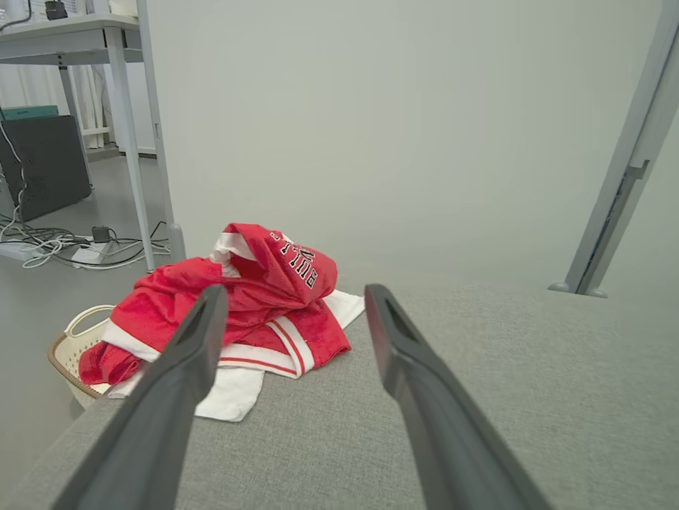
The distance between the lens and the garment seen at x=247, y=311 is 294 mm.
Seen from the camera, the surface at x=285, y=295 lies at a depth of 283 mm.
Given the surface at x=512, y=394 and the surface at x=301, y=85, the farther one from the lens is the surface at x=301, y=85.
